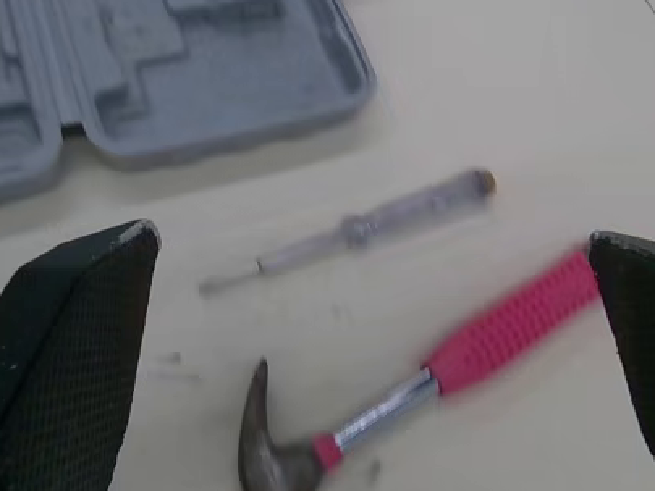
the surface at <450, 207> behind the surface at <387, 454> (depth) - 1.6 in
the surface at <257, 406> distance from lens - 8.5 in
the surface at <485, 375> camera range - 9.4 in
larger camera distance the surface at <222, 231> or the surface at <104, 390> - the surface at <222, 231>
